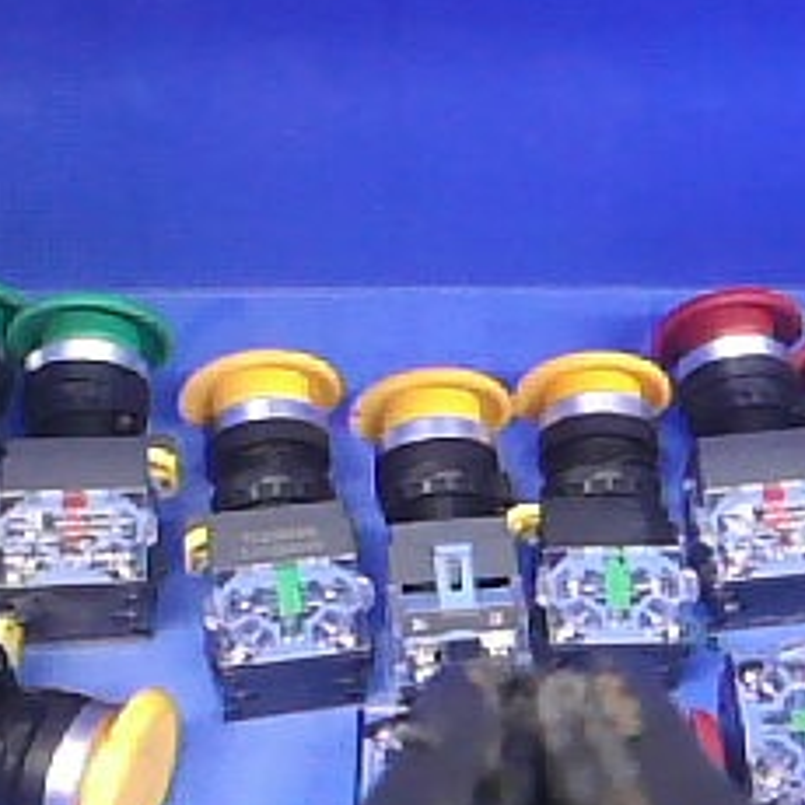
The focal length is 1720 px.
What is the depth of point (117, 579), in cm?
36.8
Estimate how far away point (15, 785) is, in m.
0.344
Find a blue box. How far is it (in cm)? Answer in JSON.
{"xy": [400, 68], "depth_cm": 38.6}
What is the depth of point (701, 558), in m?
0.393
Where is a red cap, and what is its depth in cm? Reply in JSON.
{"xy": [764, 313], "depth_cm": 41.7}
